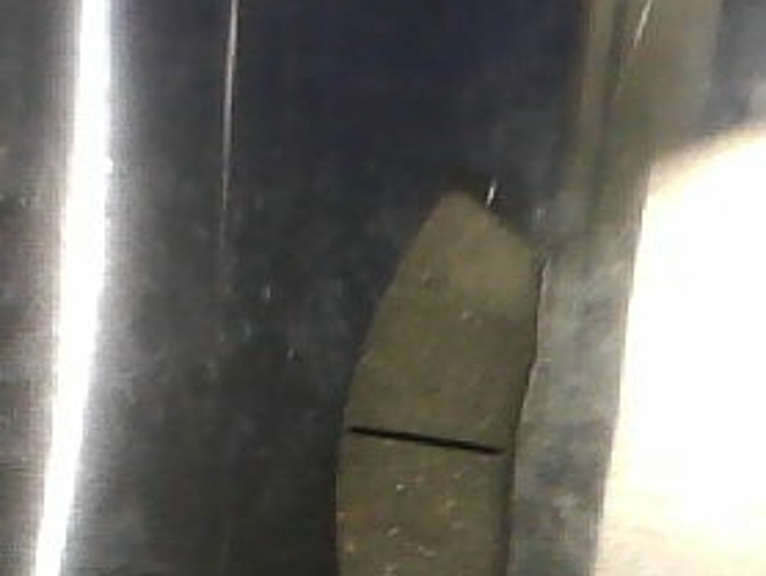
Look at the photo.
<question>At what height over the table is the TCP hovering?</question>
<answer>I'd estimate 15.1 cm.</answer>
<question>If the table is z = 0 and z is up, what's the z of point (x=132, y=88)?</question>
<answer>It's 0.0 cm up.</answer>
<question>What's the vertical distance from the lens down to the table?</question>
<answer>The camera is at 27.5 cm.</answer>
